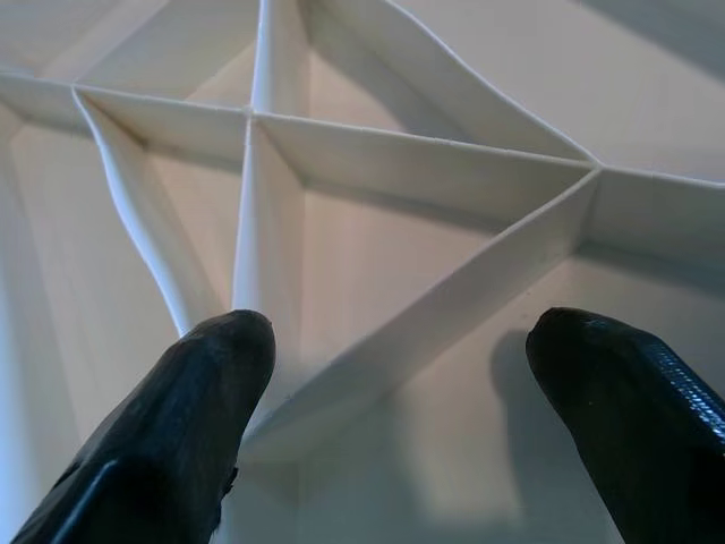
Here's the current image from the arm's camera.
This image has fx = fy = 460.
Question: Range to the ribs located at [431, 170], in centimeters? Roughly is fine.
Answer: I'd estimate 12 cm.

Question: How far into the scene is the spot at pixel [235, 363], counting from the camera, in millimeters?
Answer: Close to 82 mm.

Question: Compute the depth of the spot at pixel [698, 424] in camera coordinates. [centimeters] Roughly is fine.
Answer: About 6 cm.

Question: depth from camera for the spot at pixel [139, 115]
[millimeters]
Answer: Somewhere near 166 mm.

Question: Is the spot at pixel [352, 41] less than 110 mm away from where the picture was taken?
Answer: No

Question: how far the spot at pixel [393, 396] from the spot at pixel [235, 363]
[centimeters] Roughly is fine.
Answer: 5 cm or so.

